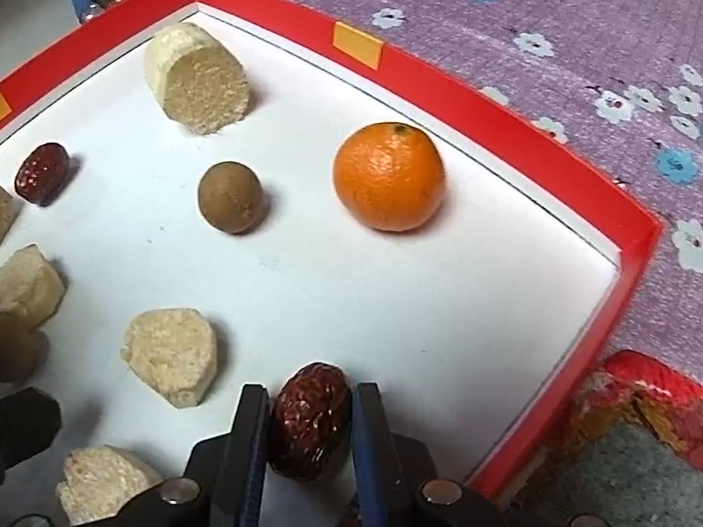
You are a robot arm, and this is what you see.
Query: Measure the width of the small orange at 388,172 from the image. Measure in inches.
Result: ~1.3 inches.
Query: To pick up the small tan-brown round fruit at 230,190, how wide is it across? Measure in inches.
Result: ~0.8 inches.
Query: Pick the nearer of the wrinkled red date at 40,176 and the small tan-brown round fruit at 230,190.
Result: The small tan-brown round fruit.
